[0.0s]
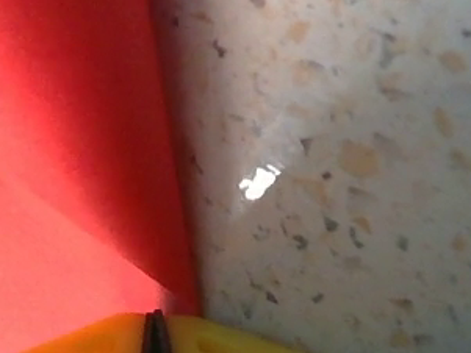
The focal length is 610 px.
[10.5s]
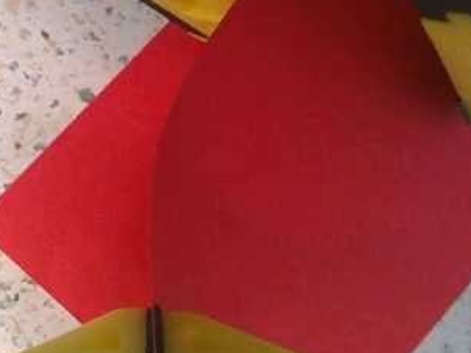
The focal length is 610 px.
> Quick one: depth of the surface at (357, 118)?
136 mm
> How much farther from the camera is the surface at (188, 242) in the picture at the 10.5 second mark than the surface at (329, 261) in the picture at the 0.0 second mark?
62 mm
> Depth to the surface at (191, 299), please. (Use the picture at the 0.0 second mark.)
89 mm
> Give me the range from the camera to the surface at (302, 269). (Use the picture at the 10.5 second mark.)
143 mm
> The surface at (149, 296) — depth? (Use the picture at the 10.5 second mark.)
142 mm
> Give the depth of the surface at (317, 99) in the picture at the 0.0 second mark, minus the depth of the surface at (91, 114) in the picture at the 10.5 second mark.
-73 mm
